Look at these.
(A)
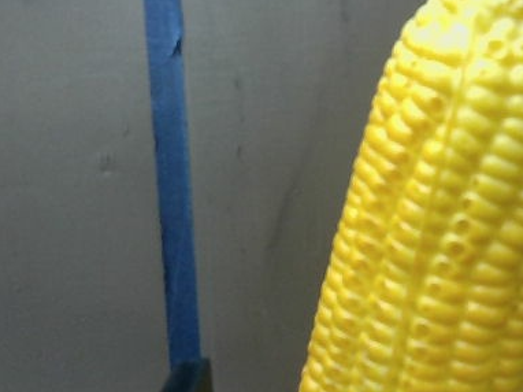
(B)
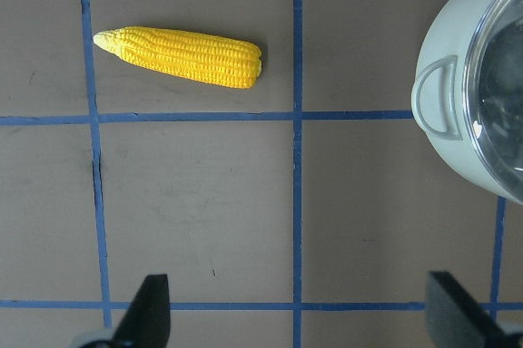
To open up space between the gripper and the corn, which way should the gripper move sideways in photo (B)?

right

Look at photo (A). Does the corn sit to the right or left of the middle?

right

